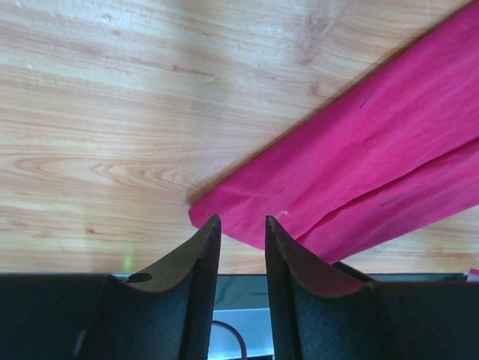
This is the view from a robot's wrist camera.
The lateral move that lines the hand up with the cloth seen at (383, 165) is 4.2 inches to the right.
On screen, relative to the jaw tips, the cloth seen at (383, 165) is higher.
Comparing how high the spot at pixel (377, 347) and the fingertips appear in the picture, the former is lower.
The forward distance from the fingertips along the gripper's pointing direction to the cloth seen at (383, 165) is 2.8 inches.
